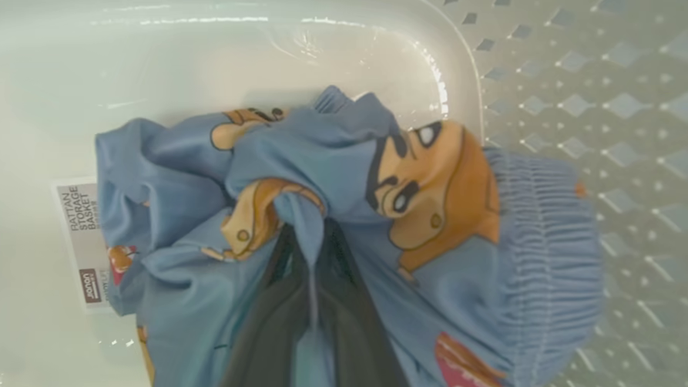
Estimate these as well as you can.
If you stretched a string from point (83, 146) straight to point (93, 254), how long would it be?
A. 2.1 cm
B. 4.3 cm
B
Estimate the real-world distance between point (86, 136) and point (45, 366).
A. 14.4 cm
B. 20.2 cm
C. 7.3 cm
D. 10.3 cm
D
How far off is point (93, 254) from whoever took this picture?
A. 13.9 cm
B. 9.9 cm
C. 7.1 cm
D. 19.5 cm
A
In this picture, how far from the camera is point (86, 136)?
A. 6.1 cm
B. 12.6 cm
B
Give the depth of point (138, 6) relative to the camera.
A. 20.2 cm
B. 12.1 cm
B
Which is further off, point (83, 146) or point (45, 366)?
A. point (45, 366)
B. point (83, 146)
A
